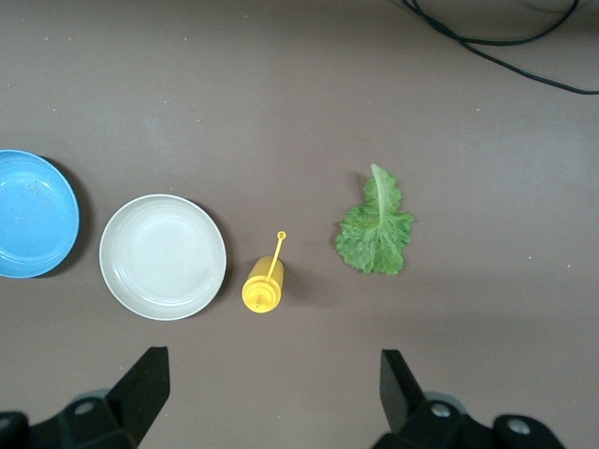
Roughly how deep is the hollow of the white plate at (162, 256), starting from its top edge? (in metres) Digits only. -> 0.021
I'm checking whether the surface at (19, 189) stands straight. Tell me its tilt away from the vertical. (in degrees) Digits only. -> 89
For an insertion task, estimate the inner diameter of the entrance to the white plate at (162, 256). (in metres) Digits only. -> 0.185
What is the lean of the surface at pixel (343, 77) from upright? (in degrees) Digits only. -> 90
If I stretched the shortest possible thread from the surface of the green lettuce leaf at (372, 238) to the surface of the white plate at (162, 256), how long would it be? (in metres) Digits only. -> 0.172
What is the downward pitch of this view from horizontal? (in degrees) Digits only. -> 84
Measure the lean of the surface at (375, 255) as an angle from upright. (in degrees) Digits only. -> 83
